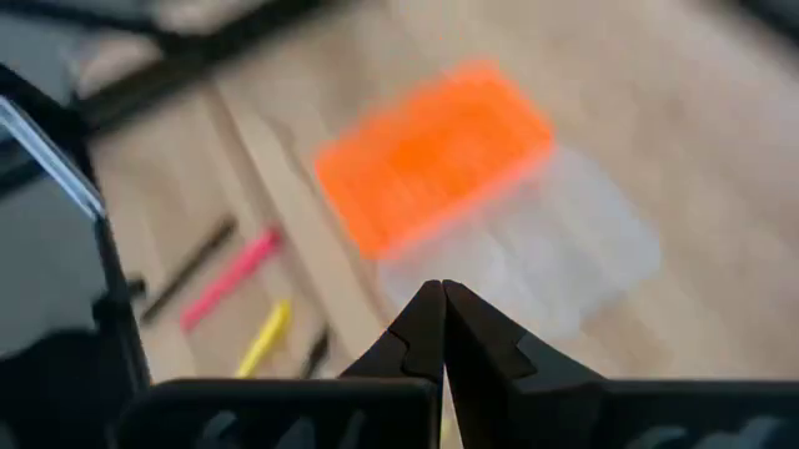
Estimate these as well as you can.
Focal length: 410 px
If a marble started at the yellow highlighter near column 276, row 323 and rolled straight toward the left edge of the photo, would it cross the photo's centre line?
no

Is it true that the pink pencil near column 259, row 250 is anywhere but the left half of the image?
no

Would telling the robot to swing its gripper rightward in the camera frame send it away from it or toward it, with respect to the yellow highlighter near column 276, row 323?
away from it

